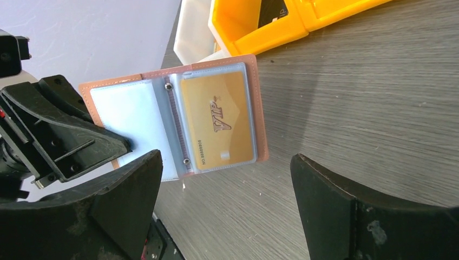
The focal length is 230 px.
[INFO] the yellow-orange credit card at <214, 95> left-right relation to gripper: left
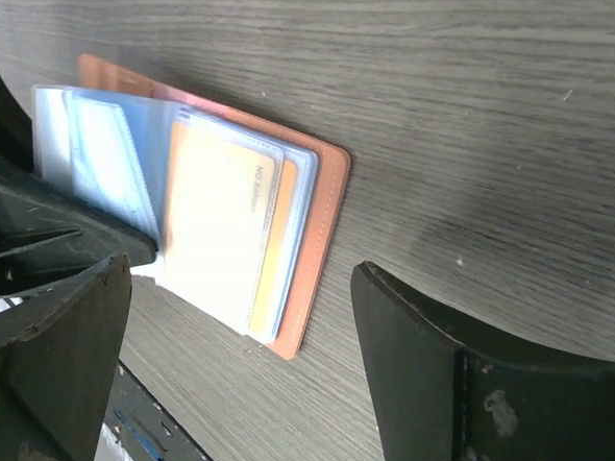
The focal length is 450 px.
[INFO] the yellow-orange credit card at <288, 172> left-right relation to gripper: right
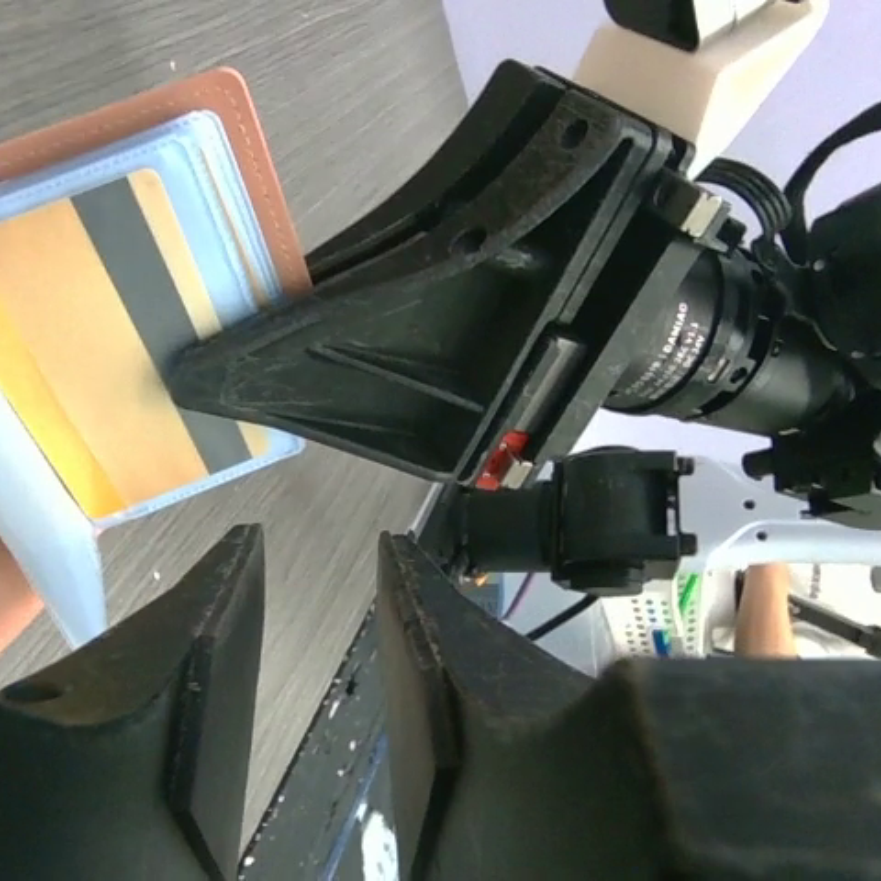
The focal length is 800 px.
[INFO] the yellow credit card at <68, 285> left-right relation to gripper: left
